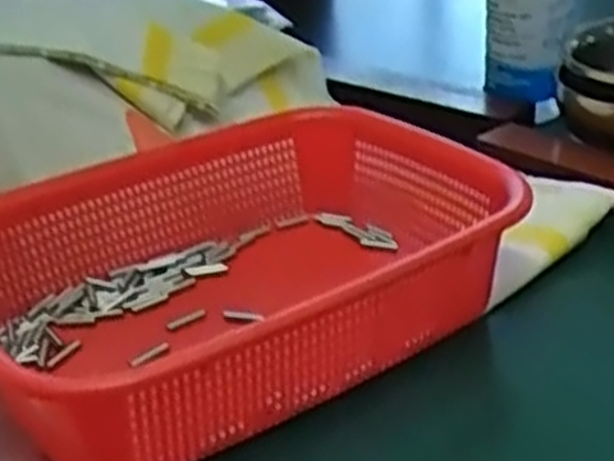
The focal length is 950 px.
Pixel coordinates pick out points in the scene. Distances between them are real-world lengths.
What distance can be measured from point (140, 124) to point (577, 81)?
298 millimetres

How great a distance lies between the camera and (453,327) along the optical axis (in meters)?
0.495

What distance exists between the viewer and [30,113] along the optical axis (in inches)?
22.91

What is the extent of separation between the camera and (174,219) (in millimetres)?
575

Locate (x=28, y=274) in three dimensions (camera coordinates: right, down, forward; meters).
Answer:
(-0.152, 0.024, 0.525)

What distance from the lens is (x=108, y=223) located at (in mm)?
547

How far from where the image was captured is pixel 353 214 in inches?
24.02

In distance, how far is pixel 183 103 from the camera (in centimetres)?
63.6

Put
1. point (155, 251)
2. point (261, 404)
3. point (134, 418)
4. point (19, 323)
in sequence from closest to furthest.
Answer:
point (134, 418), point (261, 404), point (19, 323), point (155, 251)

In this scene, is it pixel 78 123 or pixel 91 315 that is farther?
pixel 78 123

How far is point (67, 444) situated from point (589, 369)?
30.3 cm

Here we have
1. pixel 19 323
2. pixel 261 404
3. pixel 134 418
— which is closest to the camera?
pixel 134 418

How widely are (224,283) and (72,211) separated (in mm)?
93

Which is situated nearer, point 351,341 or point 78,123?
point 351,341

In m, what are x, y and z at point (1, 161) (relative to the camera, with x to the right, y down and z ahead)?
(-0.178, -0.039, 0.565)

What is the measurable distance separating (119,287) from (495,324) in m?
0.211

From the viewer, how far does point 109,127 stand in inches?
23.84

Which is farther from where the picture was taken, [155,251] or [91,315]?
[155,251]

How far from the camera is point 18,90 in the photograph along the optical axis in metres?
0.580

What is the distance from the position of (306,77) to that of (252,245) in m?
0.179

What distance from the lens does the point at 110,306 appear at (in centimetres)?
52.6

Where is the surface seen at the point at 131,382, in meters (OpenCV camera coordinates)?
(-0.069, 0.059, 0.370)
